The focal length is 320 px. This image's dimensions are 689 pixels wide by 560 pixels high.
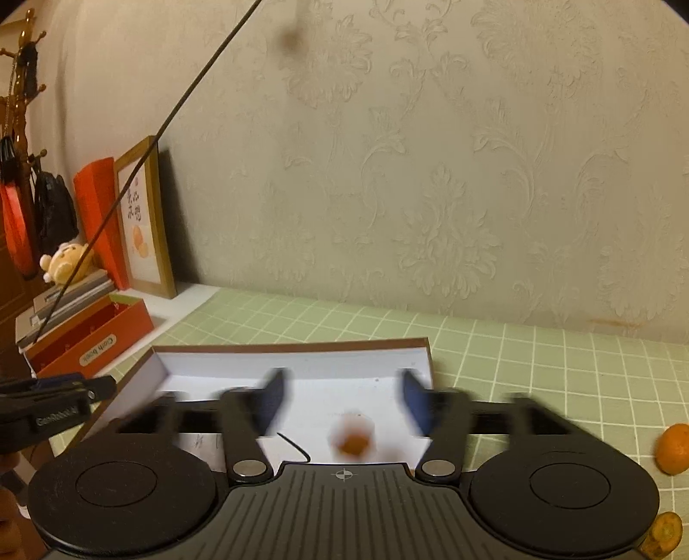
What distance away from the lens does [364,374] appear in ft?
1.032

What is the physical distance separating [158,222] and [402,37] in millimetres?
549

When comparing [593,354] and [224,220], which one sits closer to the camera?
[593,354]

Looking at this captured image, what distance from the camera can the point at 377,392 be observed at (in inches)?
11.70

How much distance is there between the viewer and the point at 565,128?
246 millimetres

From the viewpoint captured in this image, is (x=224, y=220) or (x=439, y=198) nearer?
(x=439, y=198)

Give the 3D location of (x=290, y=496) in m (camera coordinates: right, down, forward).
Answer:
(-0.010, 0.036, 0.050)

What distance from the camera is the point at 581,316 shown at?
1.060 feet

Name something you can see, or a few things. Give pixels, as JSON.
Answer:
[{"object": "round orange fruit", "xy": [674, 448]}]

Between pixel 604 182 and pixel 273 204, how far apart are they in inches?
18.03

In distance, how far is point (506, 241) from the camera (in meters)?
0.339

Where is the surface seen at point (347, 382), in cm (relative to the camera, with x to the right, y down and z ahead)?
(0.4, 8.6, 31.7)

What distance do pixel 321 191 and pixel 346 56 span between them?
0.193 meters

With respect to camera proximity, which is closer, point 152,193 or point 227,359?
point 227,359

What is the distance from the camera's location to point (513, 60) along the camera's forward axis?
23.7cm

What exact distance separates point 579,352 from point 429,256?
22.1 centimetres

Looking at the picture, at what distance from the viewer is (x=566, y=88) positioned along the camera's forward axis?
222 millimetres

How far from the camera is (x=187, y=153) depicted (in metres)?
0.524
